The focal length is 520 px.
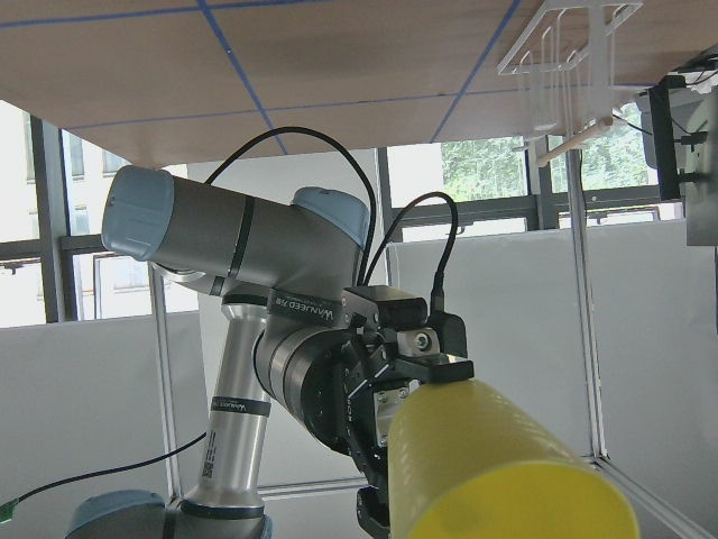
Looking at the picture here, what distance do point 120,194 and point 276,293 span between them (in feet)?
0.489

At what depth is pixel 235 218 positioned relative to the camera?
43.8cm

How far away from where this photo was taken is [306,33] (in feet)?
2.357

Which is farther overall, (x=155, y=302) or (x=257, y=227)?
(x=155, y=302)

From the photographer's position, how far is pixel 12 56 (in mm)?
707

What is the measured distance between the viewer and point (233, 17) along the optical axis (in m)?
0.656

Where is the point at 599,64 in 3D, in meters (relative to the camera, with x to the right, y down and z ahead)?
(0.315, -0.273, 0.683)

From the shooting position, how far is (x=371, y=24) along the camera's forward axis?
27.89 inches

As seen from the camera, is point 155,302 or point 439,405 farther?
point 155,302

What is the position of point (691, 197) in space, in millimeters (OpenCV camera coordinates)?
(796, -181, 1247)

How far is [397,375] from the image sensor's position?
284 mm

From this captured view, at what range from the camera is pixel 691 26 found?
0.796 m

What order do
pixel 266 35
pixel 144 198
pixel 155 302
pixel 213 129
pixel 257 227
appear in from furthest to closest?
pixel 155 302, pixel 213 129, pixel 266 35, pixel 257 227, pixel 144 198

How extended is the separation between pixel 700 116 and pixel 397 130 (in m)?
0.662

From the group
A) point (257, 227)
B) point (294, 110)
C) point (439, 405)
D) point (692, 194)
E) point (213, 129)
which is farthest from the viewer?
point (692, 194)

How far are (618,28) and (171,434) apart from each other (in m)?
1.353

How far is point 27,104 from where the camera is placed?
0.887m

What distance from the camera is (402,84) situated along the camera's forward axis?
954mm

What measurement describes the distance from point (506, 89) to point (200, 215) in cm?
79.6

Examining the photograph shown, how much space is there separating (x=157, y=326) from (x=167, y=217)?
1.077m

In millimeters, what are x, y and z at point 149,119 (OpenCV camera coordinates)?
(-413, -301, 1026)

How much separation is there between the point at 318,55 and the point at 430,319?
554 mm

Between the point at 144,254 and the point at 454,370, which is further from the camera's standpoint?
the point at 144,254
